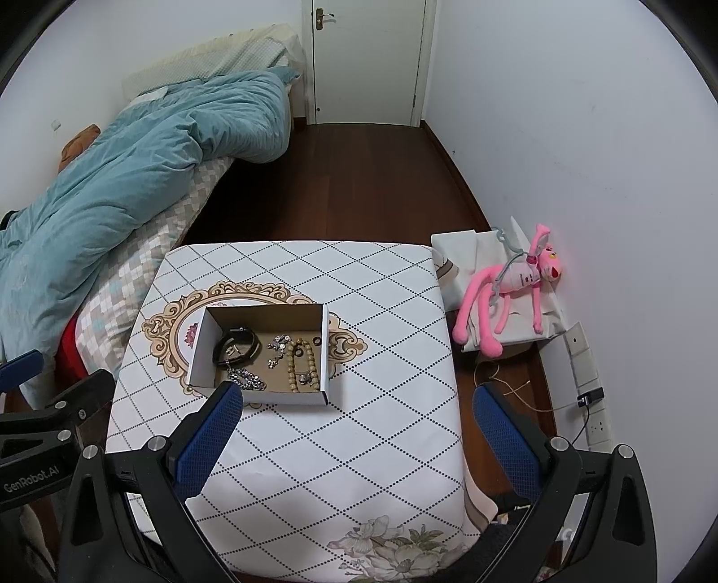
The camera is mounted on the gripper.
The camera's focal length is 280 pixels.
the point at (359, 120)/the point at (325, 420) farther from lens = the point at (359, 120)
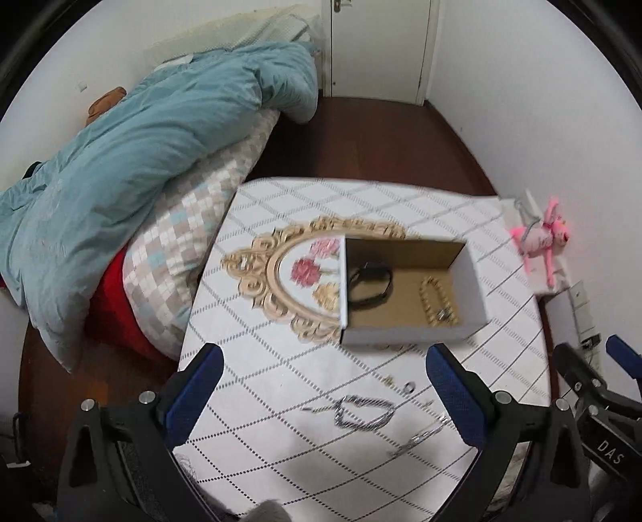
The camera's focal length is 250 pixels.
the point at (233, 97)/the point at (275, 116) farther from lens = the point at (275, 116)
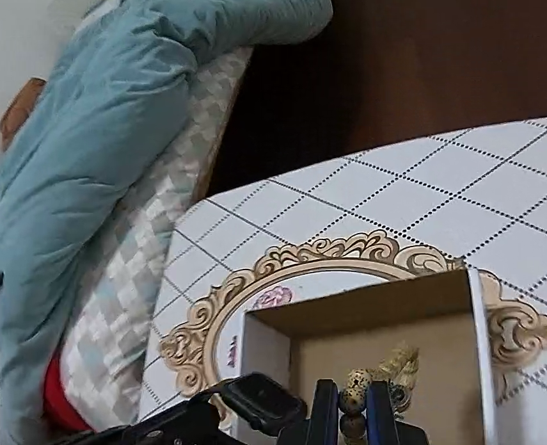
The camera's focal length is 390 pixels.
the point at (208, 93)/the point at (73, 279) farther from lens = the point at (208, 93)
